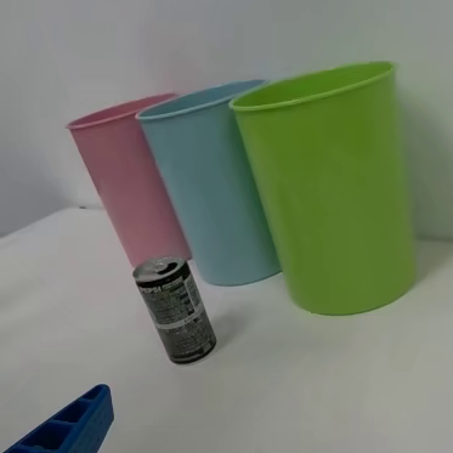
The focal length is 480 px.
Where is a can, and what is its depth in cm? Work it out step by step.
Location: (175, 309)
Edge pixels: (155, 258), (199, 358)
Span in pixels = sqrt((199 - 155)^2 + (358 - 258)^2) = 109 px
Actual span ≈ 10.9 cm
Depth = focal length * actual span / span in pixels = 480 * 10.9 / 109 = 48.0 cm
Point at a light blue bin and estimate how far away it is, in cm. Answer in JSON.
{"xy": [216, 182], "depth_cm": 53.8}
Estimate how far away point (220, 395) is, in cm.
43.0
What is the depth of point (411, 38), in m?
0.484
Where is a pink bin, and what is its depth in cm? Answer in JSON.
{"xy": [125, 175], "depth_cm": 63.3}
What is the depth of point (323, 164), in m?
0.415
